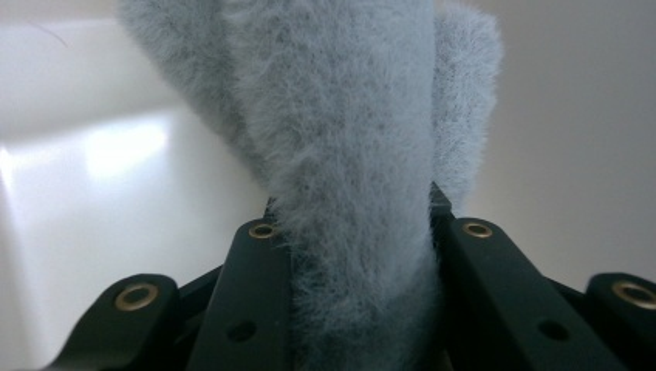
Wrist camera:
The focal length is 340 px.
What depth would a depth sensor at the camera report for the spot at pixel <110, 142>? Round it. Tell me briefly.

I'd estimate 18 cm.

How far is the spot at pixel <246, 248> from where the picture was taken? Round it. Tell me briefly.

Close to 8 cm.

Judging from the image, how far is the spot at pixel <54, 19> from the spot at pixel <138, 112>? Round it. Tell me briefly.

About 6 cm.

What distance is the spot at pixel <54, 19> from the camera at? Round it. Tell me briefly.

17 cm, roughly.

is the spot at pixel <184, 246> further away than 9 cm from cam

Yep

